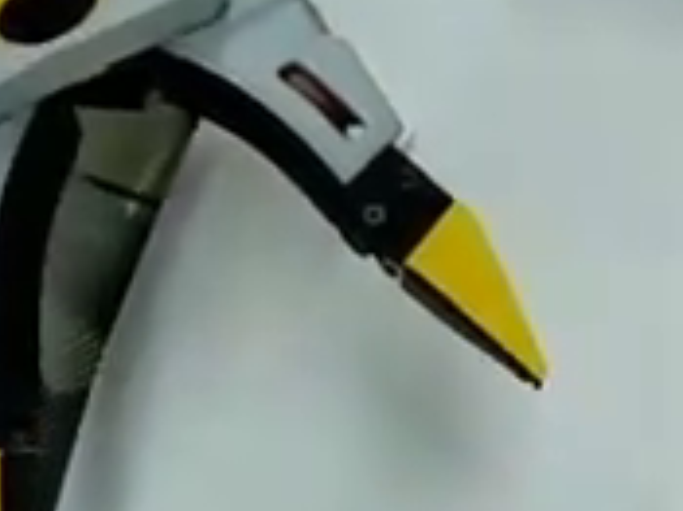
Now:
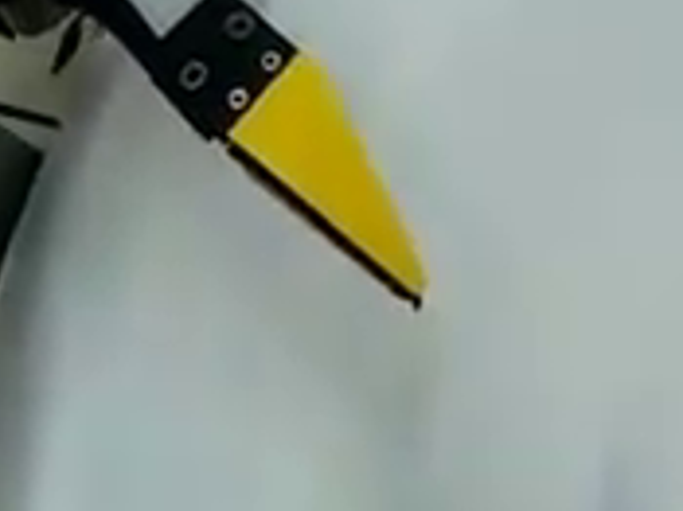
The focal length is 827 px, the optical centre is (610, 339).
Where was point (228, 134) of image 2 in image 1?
[403, 261]
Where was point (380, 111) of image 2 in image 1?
hidden
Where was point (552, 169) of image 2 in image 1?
[590, 281]
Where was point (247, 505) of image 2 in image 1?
out of view
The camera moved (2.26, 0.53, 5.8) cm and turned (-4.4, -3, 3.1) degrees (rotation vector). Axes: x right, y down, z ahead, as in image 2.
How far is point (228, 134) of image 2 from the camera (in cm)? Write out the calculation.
Match in image 1: (403, 261)
Lens distortion: too large to triangulate
Depth by eye ~ 13.0 cm
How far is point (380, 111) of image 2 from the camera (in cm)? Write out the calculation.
Match in image 1: hidden, so can't triangulate
Depth by eye ~ 22.8 cm
